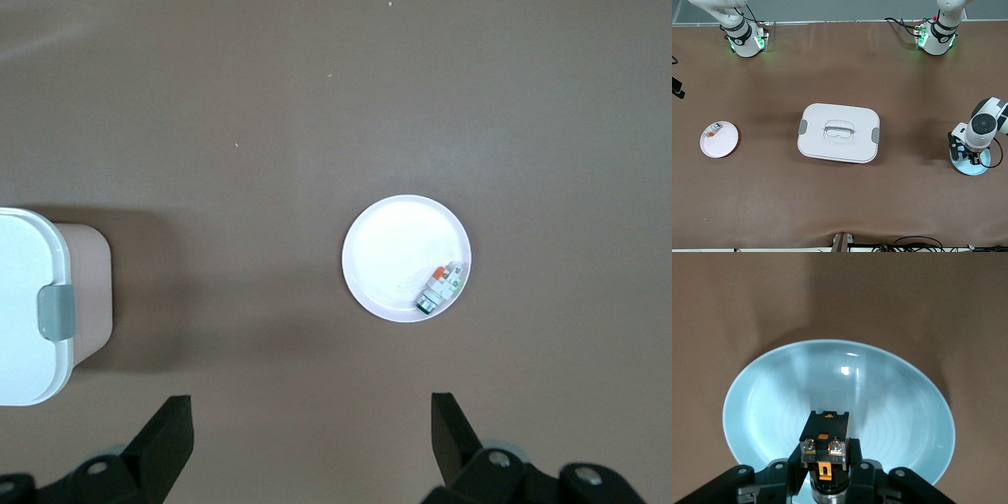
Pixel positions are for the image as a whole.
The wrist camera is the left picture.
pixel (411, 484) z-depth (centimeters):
63.4
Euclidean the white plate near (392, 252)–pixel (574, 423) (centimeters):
38.3
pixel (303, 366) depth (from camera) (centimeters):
62.2
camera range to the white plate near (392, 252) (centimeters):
59.7
